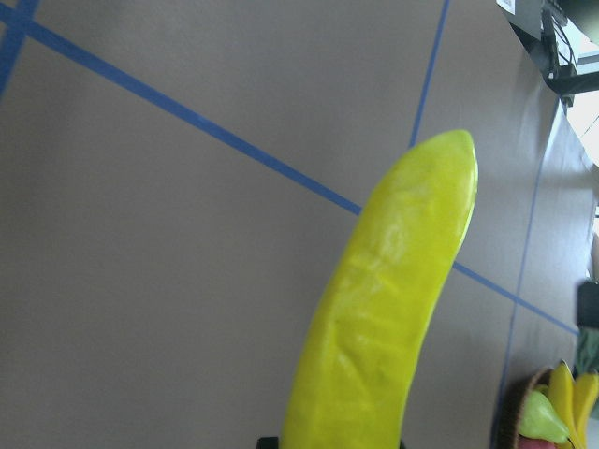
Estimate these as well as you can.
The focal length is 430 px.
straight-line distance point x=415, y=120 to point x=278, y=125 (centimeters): 21.5
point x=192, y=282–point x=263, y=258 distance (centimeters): 7.1
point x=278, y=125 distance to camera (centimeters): 38.9
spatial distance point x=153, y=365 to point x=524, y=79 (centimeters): 72.8
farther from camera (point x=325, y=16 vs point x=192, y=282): point x=325, y=16
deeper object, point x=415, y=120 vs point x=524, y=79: point x=524, y=79
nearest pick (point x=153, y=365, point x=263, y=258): point x=153, y=365
